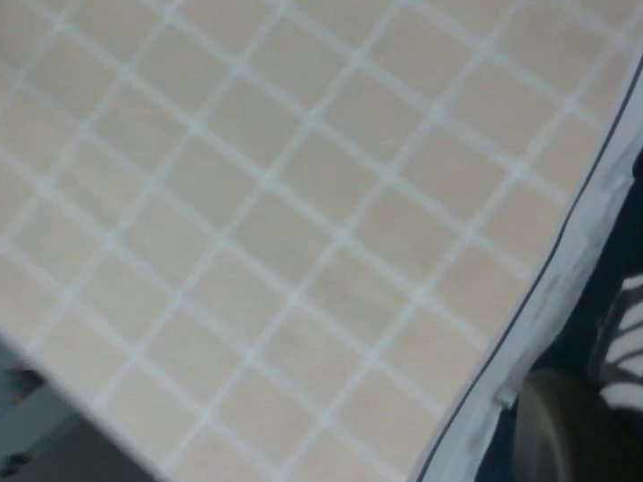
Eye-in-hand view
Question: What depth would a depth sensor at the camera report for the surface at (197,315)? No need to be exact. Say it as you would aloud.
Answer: forty-three centimetres

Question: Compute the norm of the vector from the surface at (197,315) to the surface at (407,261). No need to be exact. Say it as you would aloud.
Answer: eleven centimetres

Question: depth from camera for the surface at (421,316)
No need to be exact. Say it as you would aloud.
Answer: forty-one centimetres

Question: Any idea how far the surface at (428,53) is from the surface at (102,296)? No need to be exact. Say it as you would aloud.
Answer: twenty-two centimetres

